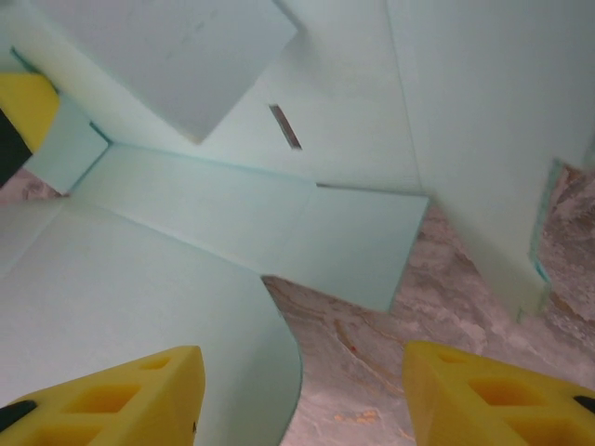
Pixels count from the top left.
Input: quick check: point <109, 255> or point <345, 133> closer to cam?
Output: Point <345, 133>
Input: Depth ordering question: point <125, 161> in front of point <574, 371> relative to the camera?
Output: No
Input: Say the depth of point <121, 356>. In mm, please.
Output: 128 mm
